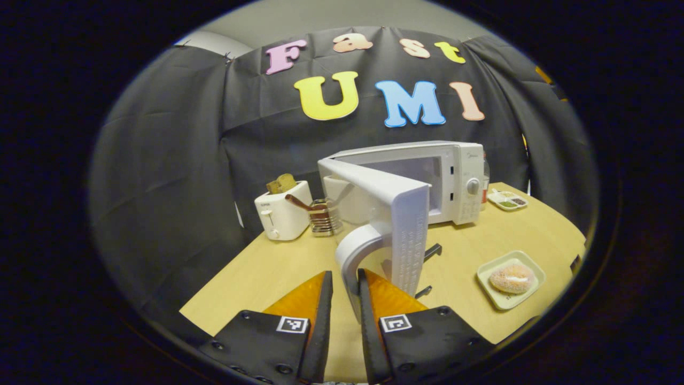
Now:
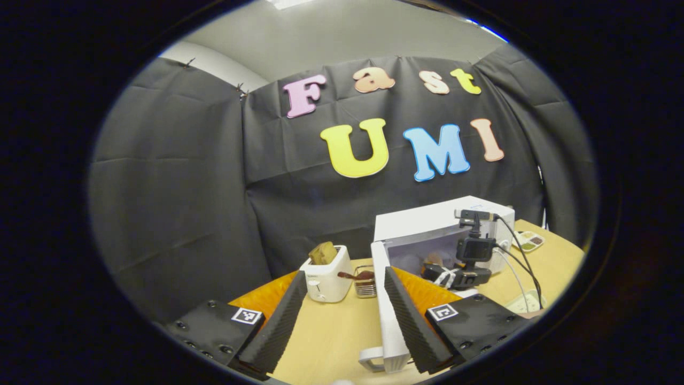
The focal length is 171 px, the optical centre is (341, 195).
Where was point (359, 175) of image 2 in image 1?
[328, 117]
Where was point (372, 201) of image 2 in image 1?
[341, 143]
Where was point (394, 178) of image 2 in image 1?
[364, 123]
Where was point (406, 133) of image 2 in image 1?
[378, 84]
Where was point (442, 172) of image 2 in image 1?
[415, 121]
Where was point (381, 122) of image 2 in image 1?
[354, 74]
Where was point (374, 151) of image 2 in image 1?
[344, 97]
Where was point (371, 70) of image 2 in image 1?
[351, 36]
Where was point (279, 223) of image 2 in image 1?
[250, 167]
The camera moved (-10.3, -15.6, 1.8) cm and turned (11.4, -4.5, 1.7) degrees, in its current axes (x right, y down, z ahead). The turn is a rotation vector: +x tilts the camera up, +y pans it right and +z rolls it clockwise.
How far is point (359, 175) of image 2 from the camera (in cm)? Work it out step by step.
Match in image 1: (328, 117)
Lens distortion: too large to triangulate
Estimated depth ≈ 84.3 cm
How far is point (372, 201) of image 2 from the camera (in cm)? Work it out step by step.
Match in image 1: (341, 143)
Lens distortion: too large to triangulate
Estimated depth ≈ 84.1 cm
